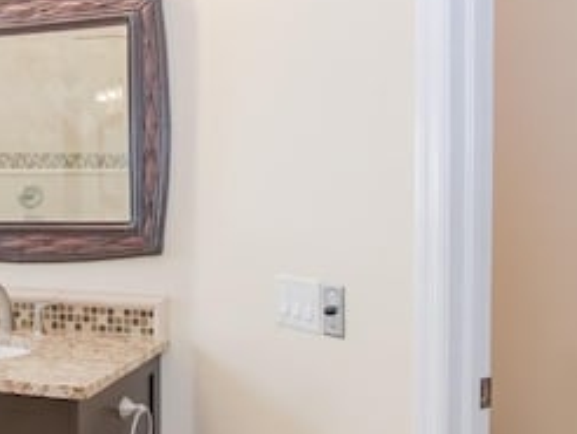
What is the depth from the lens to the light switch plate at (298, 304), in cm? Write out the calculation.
Edges: (299, 277), (299, 330)
Real size across the view ≈ 12.7 cm
Size in the image = 330 − 277 = 53 px
Focal length ≈ 720 px
Distance from the camera = focal length × real size ÷ size in the image = 720 × 12.7 ÷ 53 = 172.5 cm
